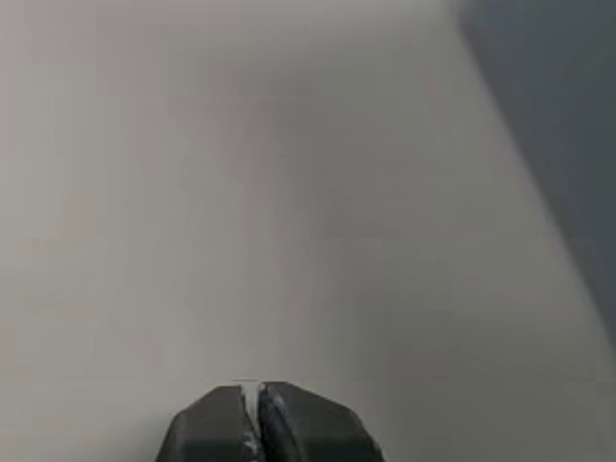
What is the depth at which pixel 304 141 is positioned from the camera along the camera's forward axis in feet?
0.416

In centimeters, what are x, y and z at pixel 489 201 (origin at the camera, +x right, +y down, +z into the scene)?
(2.4, -0.4, 12.4)

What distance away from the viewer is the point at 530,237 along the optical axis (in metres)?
0.122

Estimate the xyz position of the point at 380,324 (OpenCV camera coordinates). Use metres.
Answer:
(0.009, 0.011, 0.108)

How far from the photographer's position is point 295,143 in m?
0.126

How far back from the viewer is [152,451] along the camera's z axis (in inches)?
3.73

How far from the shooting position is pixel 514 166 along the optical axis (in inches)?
5.06

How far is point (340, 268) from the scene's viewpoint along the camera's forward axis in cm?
11.2

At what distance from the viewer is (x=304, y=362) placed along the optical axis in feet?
0.346

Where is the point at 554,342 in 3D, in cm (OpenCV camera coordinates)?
(3.0, 1.4, 11.3)

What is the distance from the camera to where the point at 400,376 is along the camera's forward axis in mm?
105

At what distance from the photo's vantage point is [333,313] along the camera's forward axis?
0.353ft
